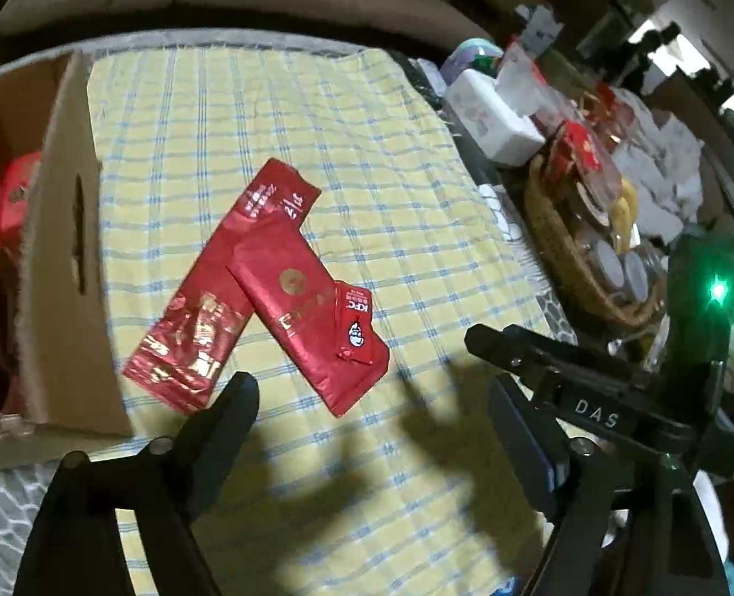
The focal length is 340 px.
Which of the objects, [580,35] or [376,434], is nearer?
[376,434]

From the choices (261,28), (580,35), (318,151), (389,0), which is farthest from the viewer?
(580,35)

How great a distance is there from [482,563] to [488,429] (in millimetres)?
143

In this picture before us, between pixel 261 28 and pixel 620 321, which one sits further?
pixel 261 28

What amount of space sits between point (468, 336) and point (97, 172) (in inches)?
13.57

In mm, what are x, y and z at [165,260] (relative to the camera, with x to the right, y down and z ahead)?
(-166, -29, 244)

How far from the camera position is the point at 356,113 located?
0.420 metres

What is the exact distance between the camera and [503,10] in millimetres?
1024

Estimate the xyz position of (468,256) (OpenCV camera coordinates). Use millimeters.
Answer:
(121, -50, 393)

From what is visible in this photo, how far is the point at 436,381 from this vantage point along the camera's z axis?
1.008ft

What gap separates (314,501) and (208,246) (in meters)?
0.219

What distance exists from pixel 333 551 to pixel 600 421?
0.687 feet

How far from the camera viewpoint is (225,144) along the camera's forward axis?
1.043 ft

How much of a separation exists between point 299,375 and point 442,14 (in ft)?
4.670

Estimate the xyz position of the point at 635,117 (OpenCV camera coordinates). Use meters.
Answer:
(0.613, -0.405, 0.512)

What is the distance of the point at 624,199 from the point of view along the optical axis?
495 millimetres

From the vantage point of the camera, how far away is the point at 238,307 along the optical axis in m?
0.254

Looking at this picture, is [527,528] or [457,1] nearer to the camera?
[527,528]

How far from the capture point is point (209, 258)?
0.256 meters

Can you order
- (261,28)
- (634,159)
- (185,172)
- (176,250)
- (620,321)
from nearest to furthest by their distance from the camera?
(176,250), (185,172), (620,321), (261,28), (634,159)

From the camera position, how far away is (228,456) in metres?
0.087

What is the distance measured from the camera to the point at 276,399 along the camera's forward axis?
0.798 ft

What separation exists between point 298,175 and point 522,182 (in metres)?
0.407
